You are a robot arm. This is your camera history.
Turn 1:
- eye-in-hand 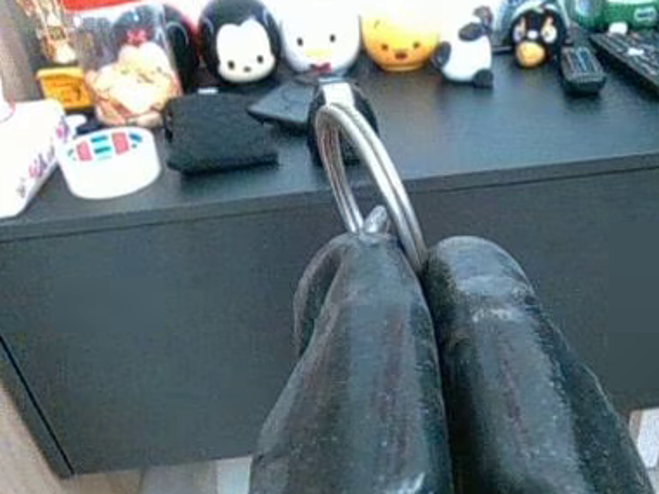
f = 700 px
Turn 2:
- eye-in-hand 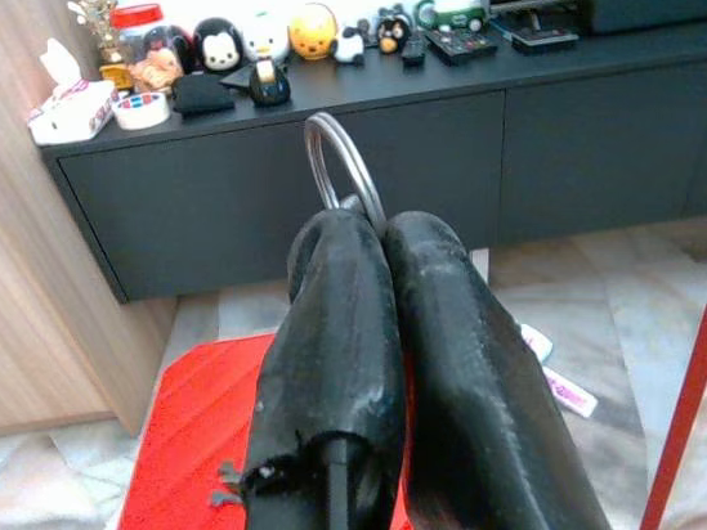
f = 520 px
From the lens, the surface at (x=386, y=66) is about 95.8 centimetres away.
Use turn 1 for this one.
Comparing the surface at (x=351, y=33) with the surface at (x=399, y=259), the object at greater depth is the surface at (x=351, y=33).
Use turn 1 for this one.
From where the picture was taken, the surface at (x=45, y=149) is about 70.8 centimetres away.
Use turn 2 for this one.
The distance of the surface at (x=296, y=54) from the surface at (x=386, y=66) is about 23.1 centimetres.
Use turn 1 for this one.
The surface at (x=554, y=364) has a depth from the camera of 6.3 centimetres.
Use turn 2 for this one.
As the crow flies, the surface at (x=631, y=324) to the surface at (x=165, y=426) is 96.8 centimetres.
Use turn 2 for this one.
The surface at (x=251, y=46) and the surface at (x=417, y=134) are 42.0 centimetres apart.
